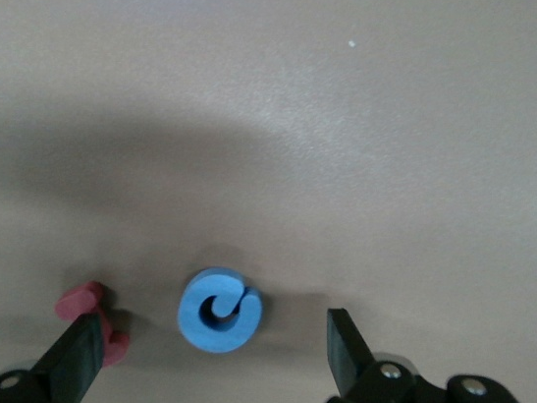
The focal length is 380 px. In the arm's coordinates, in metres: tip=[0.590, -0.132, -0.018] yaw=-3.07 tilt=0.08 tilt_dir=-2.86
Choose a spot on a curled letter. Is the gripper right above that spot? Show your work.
Curled letter: at (220, 310)
Going straight down, the gripper lands at: (215, 315)
Gap right in the picture ≈ 0.001 m
Gap up in the picture ≈ 0.012 m
Picture right, in the arm's axes = (cos(yaw), sin(yaw)) = (cos(-3.07), sin(-3.07)) = (-0.997, -0.072)
Picture up, in the arm's axes = (-sin(yaw), cos(yaw)) = (0.072, -0.997)
Move = gap right × picture right + gap up × picture up = 0.001 × (-0.997, -0.072) + 0.012 × (0.072, -0.997) = (0.000, -0.012) m
New position = tip + move = (0.590, -0.132) + (0.000, -0.012) = (0.590, -0.144) m
Length of the move = √(0.000² + (-0.012)²) = 0.012 m
Lined up (within 0.02 m)? 0.012 < 0.02, so yes
